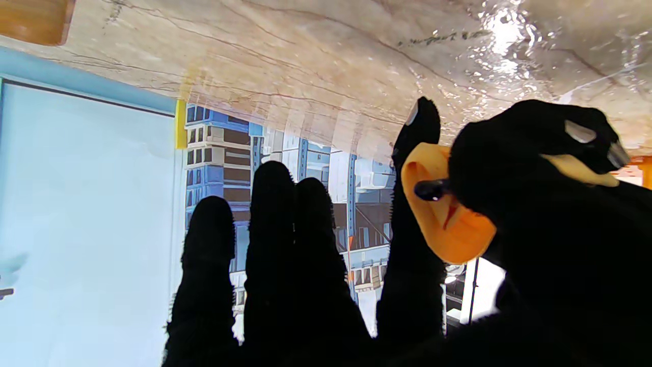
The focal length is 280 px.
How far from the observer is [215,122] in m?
0.409

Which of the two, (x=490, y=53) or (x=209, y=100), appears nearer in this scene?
(x=490, y=53)

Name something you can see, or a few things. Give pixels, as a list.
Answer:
- glass rod (431, 190)

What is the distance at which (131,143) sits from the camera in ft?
1.101

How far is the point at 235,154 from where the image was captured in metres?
0.429

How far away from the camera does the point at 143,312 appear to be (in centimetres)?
33.7

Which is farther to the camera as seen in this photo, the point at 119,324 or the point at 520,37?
the point at 119,324

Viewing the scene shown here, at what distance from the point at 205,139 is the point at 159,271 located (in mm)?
184

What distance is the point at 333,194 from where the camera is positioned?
582mm

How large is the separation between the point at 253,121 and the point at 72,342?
13.35 inches

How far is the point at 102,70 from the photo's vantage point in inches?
11.29

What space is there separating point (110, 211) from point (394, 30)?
351mm

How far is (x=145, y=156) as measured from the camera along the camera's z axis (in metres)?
0.345

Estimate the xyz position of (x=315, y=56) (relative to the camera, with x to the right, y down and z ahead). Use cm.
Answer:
(-0.7, -8.9, 19.6)

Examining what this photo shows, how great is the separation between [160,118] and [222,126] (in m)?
0.084

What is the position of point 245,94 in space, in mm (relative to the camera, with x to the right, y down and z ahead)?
(-87, -97, 304)

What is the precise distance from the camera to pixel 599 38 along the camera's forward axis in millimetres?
135

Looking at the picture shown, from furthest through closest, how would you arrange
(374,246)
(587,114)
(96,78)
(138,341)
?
(374,246) → (138,341) → (96,78) → (587,114)
